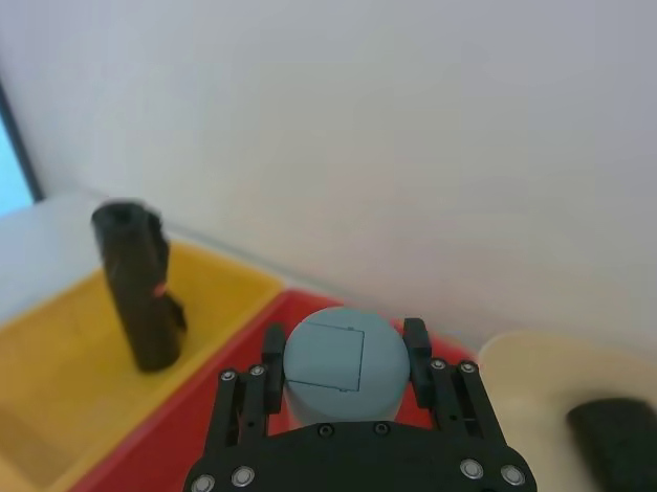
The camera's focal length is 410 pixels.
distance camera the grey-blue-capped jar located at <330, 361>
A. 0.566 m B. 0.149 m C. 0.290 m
B. 0.149 m
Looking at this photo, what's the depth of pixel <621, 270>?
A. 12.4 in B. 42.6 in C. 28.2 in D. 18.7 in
A. 12.4 in
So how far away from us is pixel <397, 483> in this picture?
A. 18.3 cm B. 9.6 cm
B. 9.6 cm
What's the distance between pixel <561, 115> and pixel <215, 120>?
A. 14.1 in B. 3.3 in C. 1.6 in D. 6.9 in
A. 14.1 in
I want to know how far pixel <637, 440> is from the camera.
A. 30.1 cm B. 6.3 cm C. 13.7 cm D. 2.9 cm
A. 30.1 cm
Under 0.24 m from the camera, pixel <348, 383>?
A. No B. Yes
B. Yes
